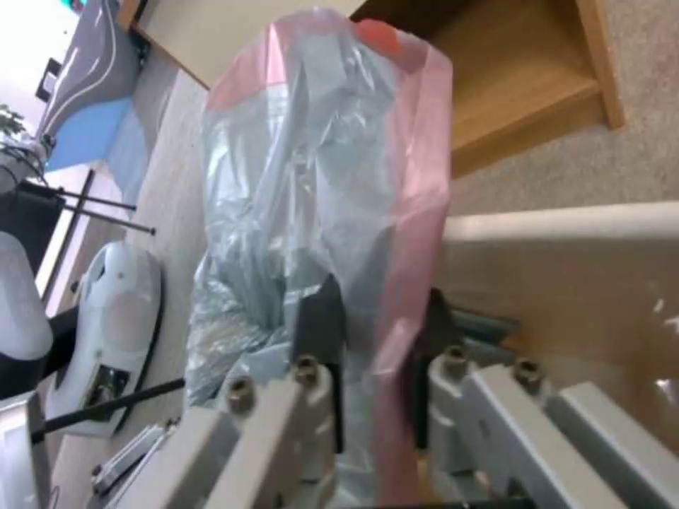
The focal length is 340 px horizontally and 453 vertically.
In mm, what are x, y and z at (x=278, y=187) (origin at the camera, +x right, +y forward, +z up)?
(-26, 145, 22)

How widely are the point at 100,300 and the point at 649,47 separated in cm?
144.5

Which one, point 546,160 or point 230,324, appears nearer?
point 230,324

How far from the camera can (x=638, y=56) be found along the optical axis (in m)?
0.41

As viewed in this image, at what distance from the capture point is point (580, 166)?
1.361 feet

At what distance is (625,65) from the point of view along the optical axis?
0.41 m

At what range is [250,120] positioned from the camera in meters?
0.17

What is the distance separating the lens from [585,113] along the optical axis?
0.41 meters

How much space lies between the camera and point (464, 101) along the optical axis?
1.622 ft

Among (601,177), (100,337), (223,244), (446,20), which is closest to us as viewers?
(223,244)

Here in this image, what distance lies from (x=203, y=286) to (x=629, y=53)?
0.52 meters

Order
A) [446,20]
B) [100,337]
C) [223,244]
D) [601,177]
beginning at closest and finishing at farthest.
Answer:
[223,244] → [601,177] → [446,20] → [100,337]

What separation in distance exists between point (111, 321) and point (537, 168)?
128.8 cm

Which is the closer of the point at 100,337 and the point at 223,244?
the point at 223,244

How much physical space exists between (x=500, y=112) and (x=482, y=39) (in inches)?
4.42

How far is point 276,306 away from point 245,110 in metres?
0.07

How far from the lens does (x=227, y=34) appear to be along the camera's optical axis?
39.7 centimetres

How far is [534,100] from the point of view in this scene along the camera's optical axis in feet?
1.38

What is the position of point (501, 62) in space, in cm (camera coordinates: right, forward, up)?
(22.1, 46.9, 20.2)

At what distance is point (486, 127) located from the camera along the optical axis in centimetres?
45.7

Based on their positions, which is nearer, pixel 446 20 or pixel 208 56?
pixel 208 56

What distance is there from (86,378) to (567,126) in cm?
137.8

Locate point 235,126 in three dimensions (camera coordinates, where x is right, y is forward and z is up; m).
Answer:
(-0.053, 0.172, 0.049)
